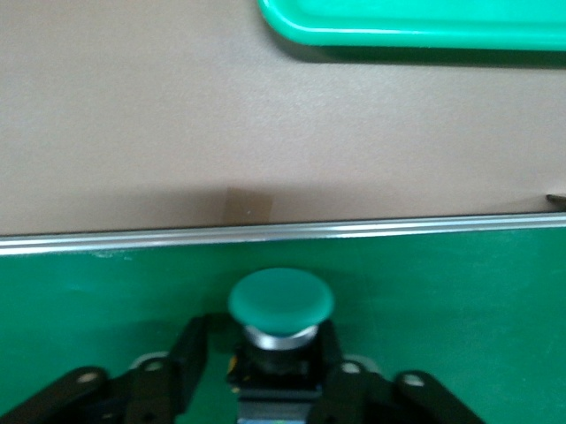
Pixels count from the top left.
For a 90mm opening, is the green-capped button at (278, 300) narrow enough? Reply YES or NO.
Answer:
YES
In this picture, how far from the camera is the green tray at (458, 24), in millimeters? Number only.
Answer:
187
